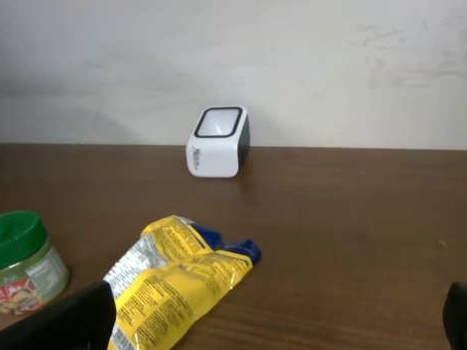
Q1. Where would the green lid land, bottom or top, once the image is given a quarter-turn clockwise?
[A] top
[B] bottom
A1. [A] top

Q2. In the picture, is moving to the green lid from the centre a move away from or towards the right edge?
[A] towards
[B] away from
A2. [B] away from

